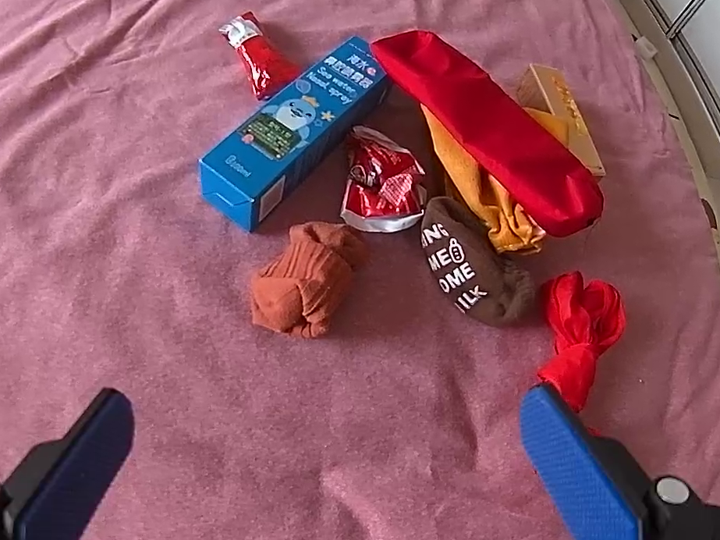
Is the orange garment @ [471, 191] neither left of the centre nor in the exact middle of the photo?
yes
Which vertical line of a 3x3 composition grid lies closer to the orange garment @ [471, 191]: right or left?
right
If a vertical crop line were drawn between the brown lettered sock @ [471, 273] and the rust sock ball, which side, left or right, should you keep to retain the rust sock ball?
left
Looking at a see-through print of this image from the printed side, is the brown lettered sock @ [471, 273] to the left or right of the rust sock ball?
right
